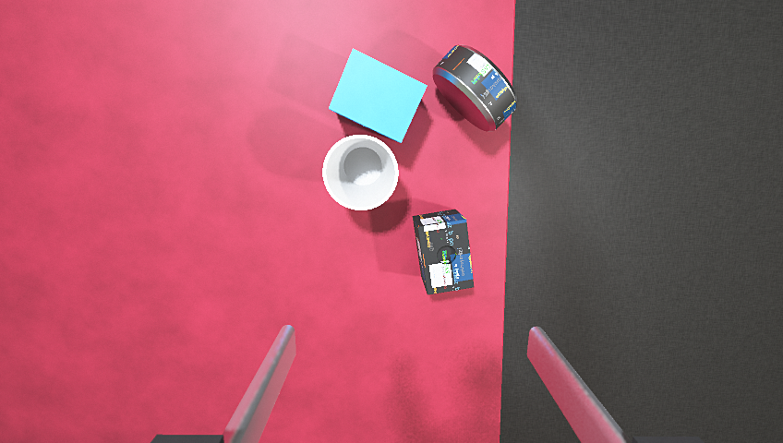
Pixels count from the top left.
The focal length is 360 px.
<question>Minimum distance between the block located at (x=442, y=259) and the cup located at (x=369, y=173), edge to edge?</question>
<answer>5 centimeters</answer>
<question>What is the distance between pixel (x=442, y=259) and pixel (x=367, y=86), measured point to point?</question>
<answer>19 centimeters</answer>
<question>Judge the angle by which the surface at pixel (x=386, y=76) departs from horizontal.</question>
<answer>0°</answer>
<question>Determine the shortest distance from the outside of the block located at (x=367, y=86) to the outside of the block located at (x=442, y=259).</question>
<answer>9 centimeters</answer>
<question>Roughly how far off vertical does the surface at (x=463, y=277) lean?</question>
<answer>90°</answer>
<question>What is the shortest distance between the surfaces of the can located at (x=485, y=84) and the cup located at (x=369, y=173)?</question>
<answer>8 centimeters</answer>
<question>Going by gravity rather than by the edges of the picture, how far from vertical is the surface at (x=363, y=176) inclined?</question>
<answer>90°</answer>
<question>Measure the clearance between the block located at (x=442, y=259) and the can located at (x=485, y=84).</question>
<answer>9 centimeters</answer>
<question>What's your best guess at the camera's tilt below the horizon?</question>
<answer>76°</answer>
